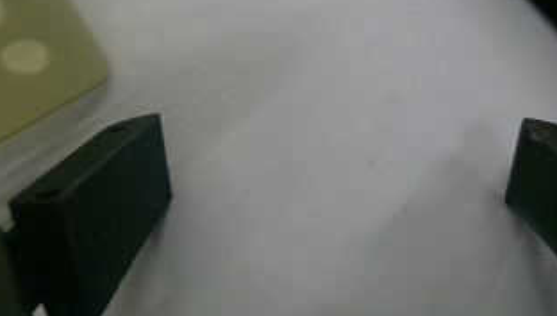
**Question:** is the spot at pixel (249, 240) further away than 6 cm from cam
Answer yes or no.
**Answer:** Yes.

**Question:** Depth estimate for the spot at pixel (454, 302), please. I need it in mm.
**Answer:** 86 mm.

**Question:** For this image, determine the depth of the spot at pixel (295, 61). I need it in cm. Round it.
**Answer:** 12 cm.

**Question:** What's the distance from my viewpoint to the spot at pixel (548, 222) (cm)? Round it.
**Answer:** 7 cm.

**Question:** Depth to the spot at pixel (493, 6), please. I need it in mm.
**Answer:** 123 mm.

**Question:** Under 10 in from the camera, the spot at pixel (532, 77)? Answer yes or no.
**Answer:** Yes.

